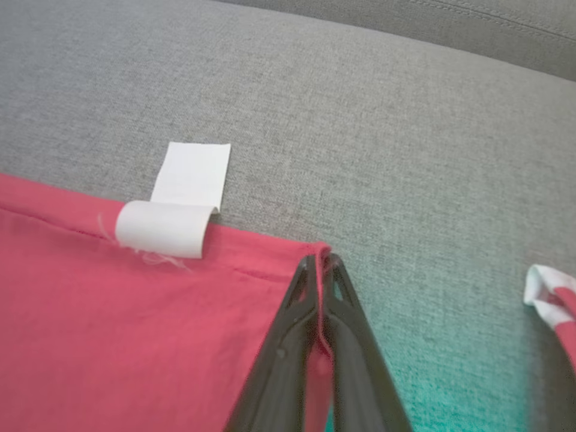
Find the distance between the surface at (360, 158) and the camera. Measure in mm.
Approx. 128 mm.
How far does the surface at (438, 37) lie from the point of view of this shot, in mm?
Approx. 294 mm.
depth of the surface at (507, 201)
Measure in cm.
Approx. 11.8 cm.
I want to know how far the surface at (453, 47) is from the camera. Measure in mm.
Approx. 294 mm.
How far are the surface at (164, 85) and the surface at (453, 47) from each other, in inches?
Approx. 11.4 in.
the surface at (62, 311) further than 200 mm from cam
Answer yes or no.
No.
